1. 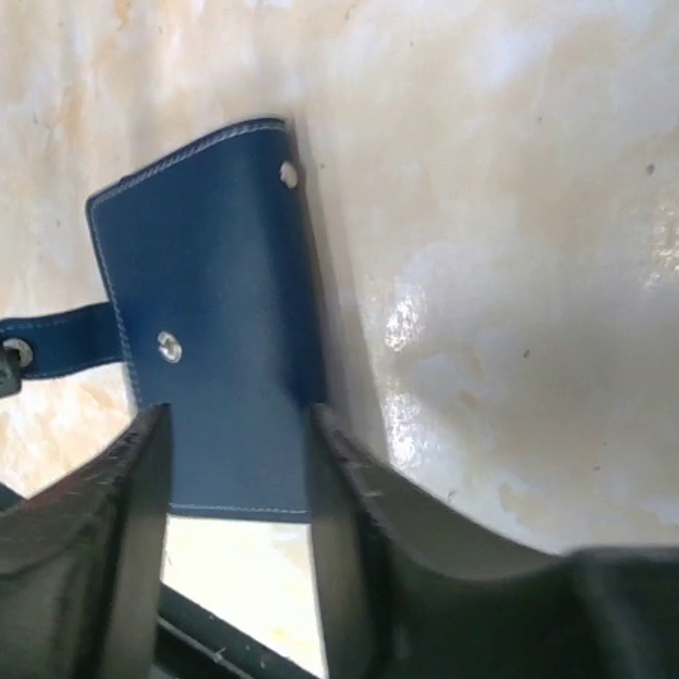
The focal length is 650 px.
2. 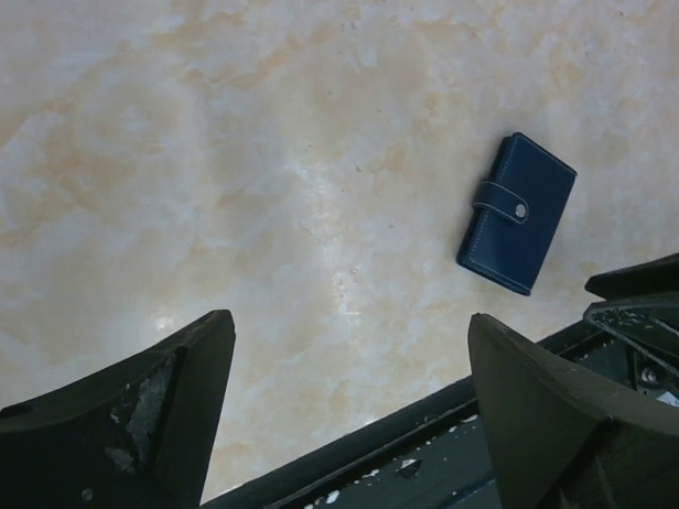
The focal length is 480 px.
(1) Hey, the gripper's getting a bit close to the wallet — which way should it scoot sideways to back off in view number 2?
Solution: left
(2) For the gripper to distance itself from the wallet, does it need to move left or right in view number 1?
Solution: right
